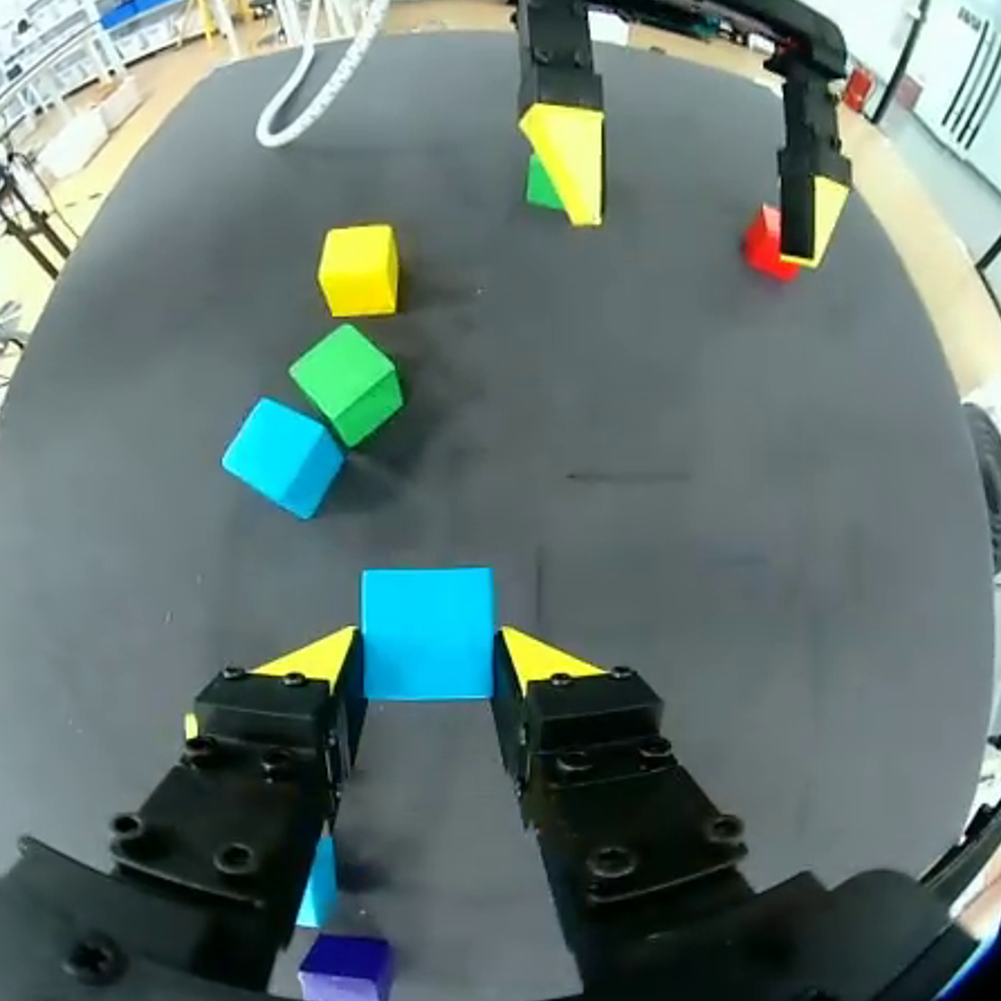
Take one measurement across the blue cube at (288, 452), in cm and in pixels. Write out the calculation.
Real span ≈ 3.0 cm
Endpoints: (263, 492), (310, 418)
Apparent span = √((310 - 263)² + (492 - 418)²) = 88 px
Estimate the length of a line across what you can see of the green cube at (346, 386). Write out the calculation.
Real span ≈ 3.1 cm
Endpoints: (319, 409), (385, 355)
Apparent span = √((385 - 319)² + (409 - 355)²) = 85 px
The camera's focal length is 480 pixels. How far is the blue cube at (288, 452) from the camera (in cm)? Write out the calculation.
Distance = focal length · real span / apparent span = 480 · 3.0 / 88 = 16.4 cm
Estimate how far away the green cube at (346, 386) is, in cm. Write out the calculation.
Distance = focal length · real span / apparent span = 480 · 3.1 / 85 = 17.5 cm
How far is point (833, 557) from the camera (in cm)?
16.2
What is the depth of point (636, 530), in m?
0.173
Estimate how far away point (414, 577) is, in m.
0.106
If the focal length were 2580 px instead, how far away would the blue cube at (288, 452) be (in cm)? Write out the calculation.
Distance = focal length · real span / apparent span = 2580 · 3.0 / 88 = 88.0 cm
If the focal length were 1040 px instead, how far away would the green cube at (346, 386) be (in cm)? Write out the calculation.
Distance = focal length · real span / apparent span = 1040 · 3.1 / 85 = 37.9 cm
